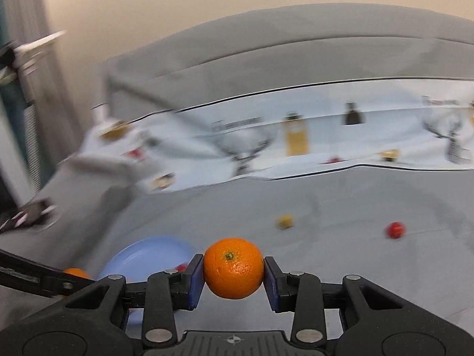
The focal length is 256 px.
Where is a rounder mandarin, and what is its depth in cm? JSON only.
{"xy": [233, 268], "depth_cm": 11.9}
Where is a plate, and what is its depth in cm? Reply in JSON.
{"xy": [148, 252], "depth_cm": 47.2}
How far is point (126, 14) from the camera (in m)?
0.69
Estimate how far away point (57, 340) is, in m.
0.05
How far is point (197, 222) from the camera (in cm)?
53.9
